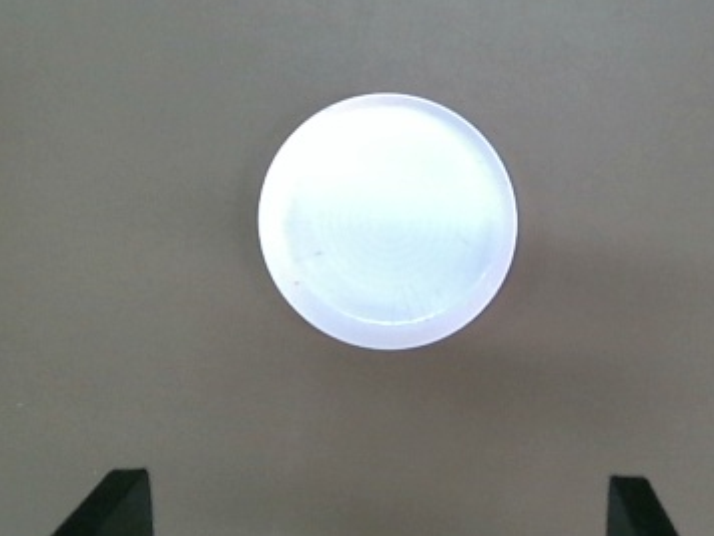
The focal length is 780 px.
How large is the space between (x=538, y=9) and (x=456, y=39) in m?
0.062

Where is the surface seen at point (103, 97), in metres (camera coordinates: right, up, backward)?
(-0.185, 0.126, -0.583)

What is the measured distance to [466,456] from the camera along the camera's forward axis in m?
0.606

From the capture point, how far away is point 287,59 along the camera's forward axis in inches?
22.05

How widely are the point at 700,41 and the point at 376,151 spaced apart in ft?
0.804

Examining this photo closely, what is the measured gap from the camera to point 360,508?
0.626 m

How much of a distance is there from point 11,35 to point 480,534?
518 mm

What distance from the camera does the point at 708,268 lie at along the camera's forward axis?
1.809ft

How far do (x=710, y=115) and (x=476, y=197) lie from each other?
179 millimetres

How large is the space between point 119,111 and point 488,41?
10.83 inches

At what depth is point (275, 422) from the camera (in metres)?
0.620

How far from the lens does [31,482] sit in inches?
25.86

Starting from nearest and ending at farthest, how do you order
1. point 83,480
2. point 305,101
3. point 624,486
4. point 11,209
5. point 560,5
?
point 624,486
point 560,5
point 305,101
point 11,209
point 83,480

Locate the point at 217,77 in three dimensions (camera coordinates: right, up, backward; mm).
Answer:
(-101, 139, -569)

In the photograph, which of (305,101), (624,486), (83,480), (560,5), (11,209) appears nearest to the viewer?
(624,486)

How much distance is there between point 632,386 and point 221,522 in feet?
1.115

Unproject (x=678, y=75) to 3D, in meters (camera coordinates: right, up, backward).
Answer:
(0.230, 0.137, -0.526)

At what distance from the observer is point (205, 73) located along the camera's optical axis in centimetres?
57.0

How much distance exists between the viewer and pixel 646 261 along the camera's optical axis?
55.7 cm

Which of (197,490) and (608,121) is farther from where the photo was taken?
(197,490)

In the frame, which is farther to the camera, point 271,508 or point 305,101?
point 271,508

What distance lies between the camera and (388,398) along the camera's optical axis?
60.4 centimetres
